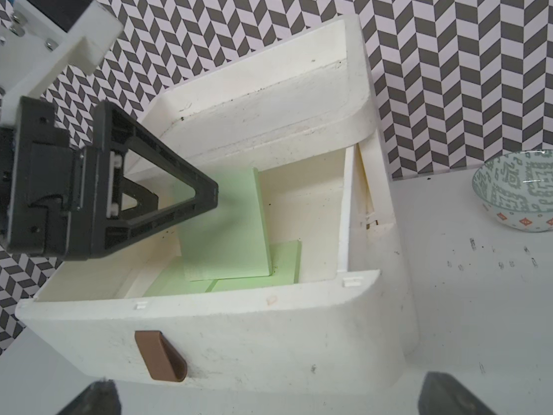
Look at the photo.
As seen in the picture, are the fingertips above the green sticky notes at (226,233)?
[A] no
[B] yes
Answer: [A]
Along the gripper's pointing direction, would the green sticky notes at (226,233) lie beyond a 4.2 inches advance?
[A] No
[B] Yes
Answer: [B]
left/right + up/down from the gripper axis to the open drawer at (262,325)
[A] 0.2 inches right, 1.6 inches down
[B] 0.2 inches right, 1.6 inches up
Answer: [A]
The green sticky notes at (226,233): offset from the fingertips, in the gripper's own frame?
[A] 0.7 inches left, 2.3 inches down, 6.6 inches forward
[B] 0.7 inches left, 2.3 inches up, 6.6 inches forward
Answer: [A]
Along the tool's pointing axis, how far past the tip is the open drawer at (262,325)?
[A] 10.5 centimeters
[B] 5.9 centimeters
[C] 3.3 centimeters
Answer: [B]
